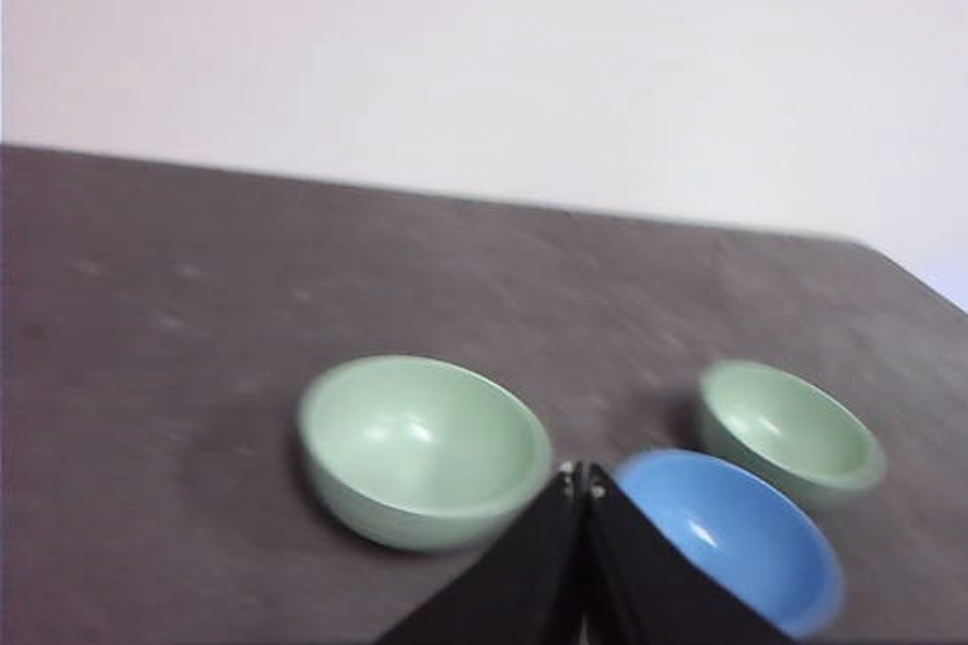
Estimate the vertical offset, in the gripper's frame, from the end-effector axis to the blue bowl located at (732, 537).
9.5 in down
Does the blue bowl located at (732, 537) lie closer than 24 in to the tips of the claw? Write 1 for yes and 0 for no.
1
